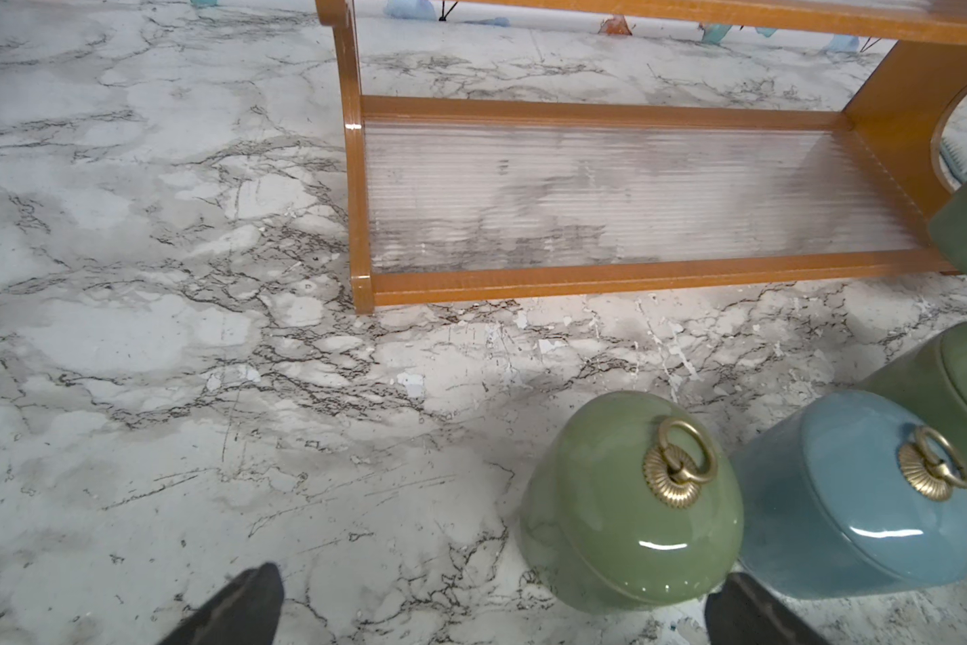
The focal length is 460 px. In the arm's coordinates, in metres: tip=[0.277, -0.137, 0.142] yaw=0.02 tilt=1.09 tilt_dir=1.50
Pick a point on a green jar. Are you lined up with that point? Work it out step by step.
Green jar: pixel (630, 510)
Spot straight below the gripper: (440, 634)
Gap right in the picture ~ 0.058 m
Gap up in the picture ~ 0.031 m
Picture right, in the arm's axes = (cos(yaw), sin(yaw)) = (cos(0.02), sin(0.02)) = (1.000, 0.020)
Picture up, in the arm's axes = (-sin(yaw), cos(yaw)) = (-0.020, 1.000)
Move = gap right * picture right + gap up * picture up = 0.058 * (1.000, 0.020) + 0.031 * (-0.020, 1.000) = (0.057, 0.032) m
Target = tip + move = (0.277, -0.137) + (0.057, 0.032) = (0.334, -0.105) m
Length of the move = sqrt(0.057**2 + 0.032**2) = 0.065 m
Lined up (within 0.02 m)? 0.065 >= 0.02, so no
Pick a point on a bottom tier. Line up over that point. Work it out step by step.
Bottom tier: pixel (526, 199)
Spot straight below the gripper: (440, 634)
Gap right in the picture ~ 0.050 m
Gap up in the picture ~ 0.267 m
Picture right, in the arm's axes = (cos(yaw), sin(yaw)) = (cos(0.02), sin(0.02)) = (1.000, 0.020)
Picture up, in the arm's axes = (-sin(yaw), cos(yaw)) = (-0.020, 1.000)
Move = gap right * picture right + gap up * picture up = 0.050 * (1.000, 0.020) + 0.267 * (-0.020, 1.000) = (0.045, 0.268) m
Target = tip + move = (0.277, -0.137) + (0.045, 0.268) = (0.322, 0.131) m
Length of the move = sqrt(0.045**2 + 0.268**2) = 0.272 m
Lined up already (within 0.02 m)? 0.272 >= 0.02, so no
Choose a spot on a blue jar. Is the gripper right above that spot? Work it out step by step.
Blue jar: pixel (860, 501)
Spot straight below the gripper: (440, 634)
Gap right in the picture ~ 0.156 m
Gap up in the picture ~ 0.038 m
Picture right, in the arm's axes = (cos(yaw), sin(yaw)) = (cos(0.02), sin(0.02)) = (1.000, 0.020)
Picture up, in the arm's axes = (-sin(yaw), cos(yaw)) = (-0.020, 1.000)
Move = gap right * picture right + gap up * picture up = 0.156 * (1.000, 0.020) + 0.038 * (-0.020, 1.000) = (0.155, 0.041) m
Target = tip + move = (0.277, -0.137) + (0.155, 0.041) = (0.432, -0.096) m
Length of the move = sqrt(0.155**2 + 0.041**2) = 0.160 m
Lined up (within 0.02 m)? 0.160 >= 0.02, so no
